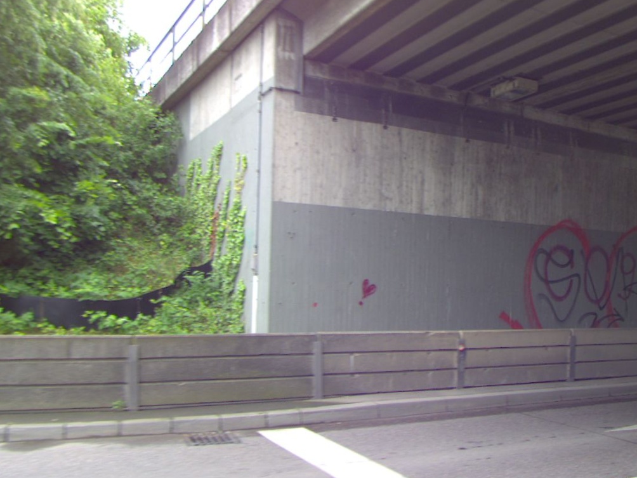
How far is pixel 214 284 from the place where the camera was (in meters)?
11.7

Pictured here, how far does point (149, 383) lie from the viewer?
6.73 meters

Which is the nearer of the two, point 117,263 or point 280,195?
point 280,195

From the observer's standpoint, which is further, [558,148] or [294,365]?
[558,148]

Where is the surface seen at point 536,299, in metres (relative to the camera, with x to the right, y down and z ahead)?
(4.34, 1.16, 12.21)

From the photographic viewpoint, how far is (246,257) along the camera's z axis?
34.5ft

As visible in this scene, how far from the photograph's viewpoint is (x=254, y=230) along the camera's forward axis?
10238 millimetres

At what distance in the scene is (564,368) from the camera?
30.2ft

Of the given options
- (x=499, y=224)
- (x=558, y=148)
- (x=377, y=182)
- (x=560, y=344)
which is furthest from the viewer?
(x=558, y=148)

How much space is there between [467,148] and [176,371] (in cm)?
706

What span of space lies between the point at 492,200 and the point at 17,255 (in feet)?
28.6

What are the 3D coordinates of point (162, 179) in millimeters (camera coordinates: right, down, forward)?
(-3637, -1322, 14879)

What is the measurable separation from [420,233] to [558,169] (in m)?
3.61

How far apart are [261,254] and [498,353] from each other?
3.89 m

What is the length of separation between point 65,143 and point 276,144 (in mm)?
4942

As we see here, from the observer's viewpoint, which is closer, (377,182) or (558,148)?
(377,182)

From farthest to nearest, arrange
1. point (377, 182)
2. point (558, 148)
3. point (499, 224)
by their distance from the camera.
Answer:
point (558, 148) → point (499, 224) → point (377, 182)

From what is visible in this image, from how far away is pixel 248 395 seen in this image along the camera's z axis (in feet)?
23.2

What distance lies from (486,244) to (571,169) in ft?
8.81

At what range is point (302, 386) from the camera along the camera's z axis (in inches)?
290

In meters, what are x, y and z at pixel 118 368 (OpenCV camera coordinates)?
(-2.12, 1.32, 6.62)

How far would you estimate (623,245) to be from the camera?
532 inches

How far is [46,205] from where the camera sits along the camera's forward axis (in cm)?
1044
